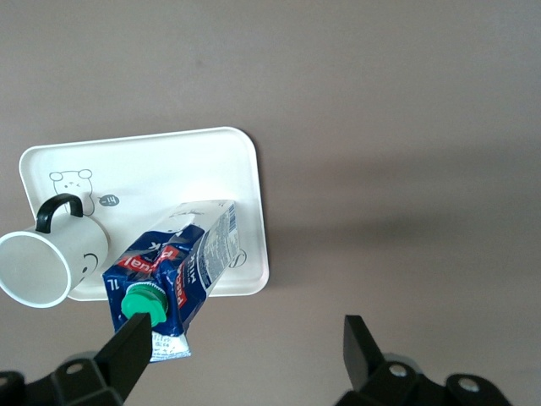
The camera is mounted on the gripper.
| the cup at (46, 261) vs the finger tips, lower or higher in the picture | higher |
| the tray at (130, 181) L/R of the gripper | left |
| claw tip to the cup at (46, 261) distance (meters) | 0.390 |
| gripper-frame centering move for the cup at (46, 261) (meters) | 0.285 to the left; 0.046 down |
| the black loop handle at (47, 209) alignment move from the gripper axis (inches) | 9.3 to the left; 1.2 up |
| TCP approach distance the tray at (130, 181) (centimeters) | 26.2 |
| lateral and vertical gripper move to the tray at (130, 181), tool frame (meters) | 0.168 to the left; 0.059 up |
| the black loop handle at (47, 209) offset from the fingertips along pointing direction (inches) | 8.0 |
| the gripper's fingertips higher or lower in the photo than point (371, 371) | higher |
